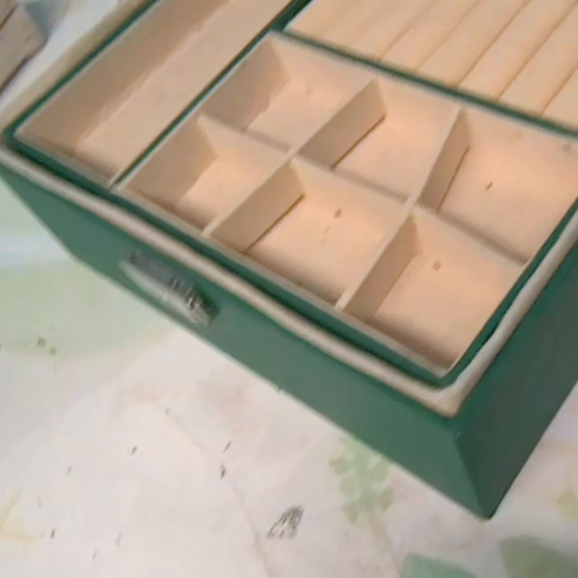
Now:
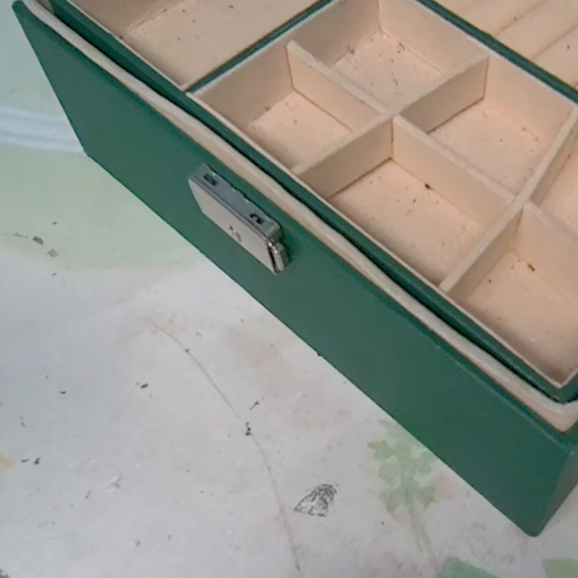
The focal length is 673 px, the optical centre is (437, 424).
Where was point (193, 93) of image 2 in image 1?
[119, 184]
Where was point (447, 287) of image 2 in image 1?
[343, 304]
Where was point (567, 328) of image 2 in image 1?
[471, 315]
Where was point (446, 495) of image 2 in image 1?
[403, 496]
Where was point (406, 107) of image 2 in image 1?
[301, 147]
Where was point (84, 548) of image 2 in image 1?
out of view
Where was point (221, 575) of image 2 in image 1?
out of view
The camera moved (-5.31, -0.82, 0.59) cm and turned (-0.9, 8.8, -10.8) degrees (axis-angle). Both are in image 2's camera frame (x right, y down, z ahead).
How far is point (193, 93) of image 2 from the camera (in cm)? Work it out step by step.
Same point in image 1: (119, 184)
Lens distortion: small, but non-square pixels can throw off triangulation
Depth ~ 21.1 cm
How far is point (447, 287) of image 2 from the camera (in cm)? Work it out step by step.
Same point in image 1: (343, 304)
Lens distortion: small, but non-square pixels can throw off triangulation
Depth ~ 18.4 cm
